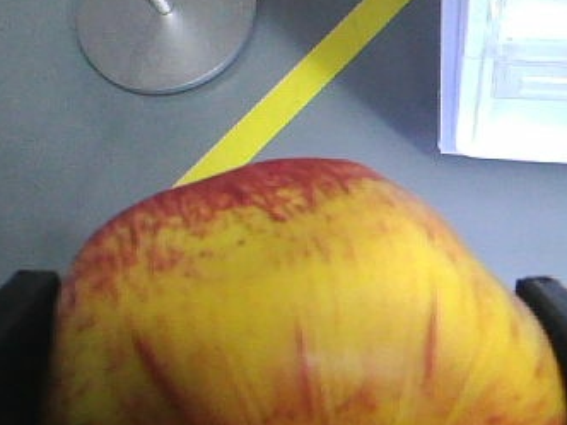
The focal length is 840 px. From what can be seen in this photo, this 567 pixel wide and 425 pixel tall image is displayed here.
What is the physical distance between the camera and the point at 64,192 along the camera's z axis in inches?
47.38

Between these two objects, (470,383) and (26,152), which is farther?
(26,152)

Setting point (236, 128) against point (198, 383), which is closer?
point (198, 383)

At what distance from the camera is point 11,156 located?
123.5 centimetres

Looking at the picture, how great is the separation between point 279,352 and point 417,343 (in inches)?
0.59

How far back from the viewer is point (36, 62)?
1.285 metres

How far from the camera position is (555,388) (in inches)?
4.00

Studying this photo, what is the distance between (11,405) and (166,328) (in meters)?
0.021

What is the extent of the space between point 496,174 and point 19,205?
25.99 inches

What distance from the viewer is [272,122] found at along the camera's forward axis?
46.74 inches

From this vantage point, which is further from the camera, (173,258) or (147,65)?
(147,65)

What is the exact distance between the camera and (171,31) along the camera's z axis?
1.229 metres

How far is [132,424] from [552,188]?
106.9 centimetres

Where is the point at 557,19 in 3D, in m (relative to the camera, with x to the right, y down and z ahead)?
(0.220, -0.155, 0.668)

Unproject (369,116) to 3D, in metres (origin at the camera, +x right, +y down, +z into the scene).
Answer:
(0.120, -0.134, 1.172)

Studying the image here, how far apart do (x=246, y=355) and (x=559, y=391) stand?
0.126 ft

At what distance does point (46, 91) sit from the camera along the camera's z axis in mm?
1264

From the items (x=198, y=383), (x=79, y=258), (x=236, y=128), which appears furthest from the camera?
(x=236, y=128)

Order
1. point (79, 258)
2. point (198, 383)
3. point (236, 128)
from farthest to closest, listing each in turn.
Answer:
point (236, 128), point (79, 258), point (198, 383)

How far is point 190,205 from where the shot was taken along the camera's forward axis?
0.351 ft

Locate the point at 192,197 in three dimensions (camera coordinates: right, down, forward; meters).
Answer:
(-0.012, -0.002, 0.109)

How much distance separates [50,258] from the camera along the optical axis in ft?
3.851
